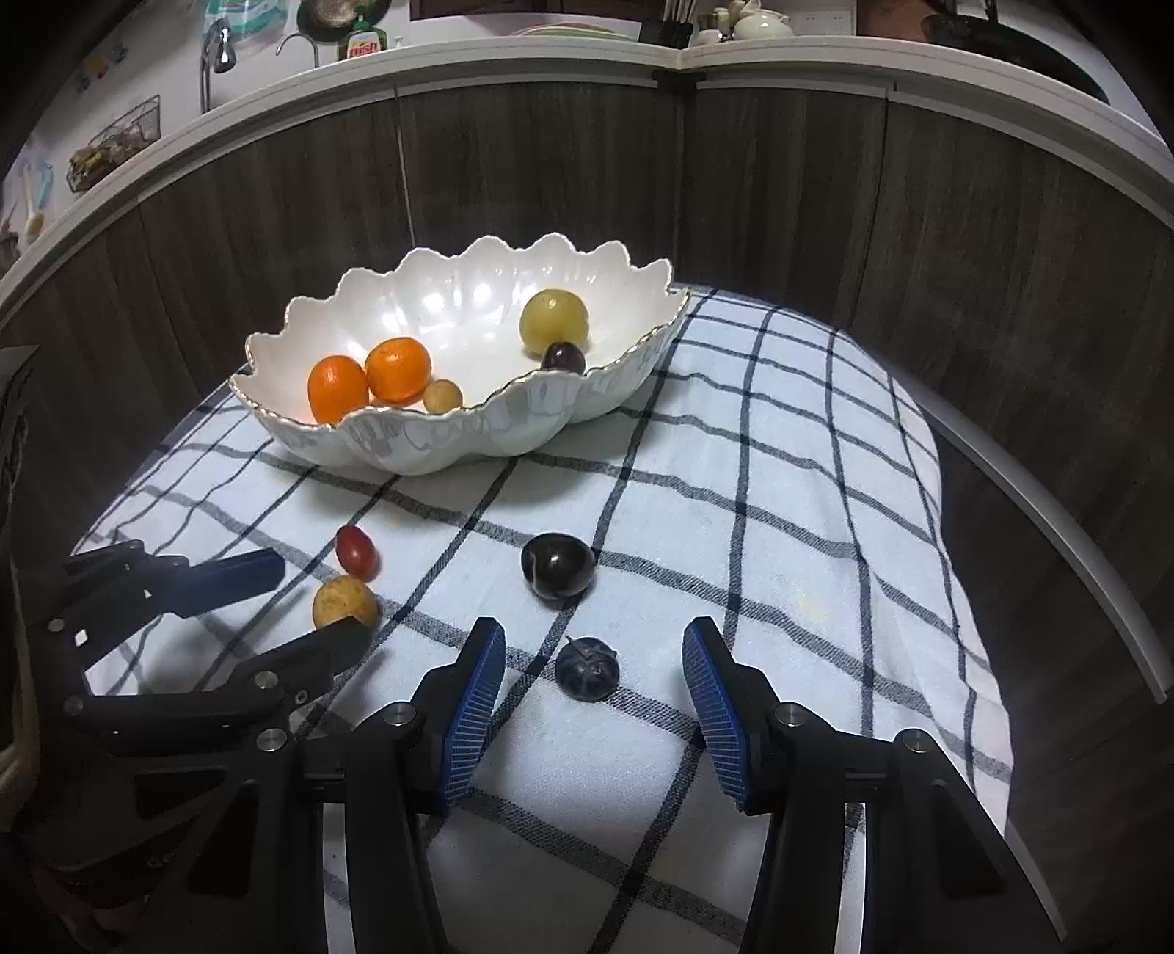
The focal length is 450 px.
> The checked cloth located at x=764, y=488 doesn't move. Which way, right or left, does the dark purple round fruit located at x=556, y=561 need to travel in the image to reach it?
Right.
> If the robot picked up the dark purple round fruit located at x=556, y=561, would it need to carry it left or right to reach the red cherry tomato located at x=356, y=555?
Left.
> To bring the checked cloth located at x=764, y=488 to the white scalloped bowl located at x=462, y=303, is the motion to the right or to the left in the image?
Left.
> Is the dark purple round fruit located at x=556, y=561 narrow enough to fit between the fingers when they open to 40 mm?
Yes.
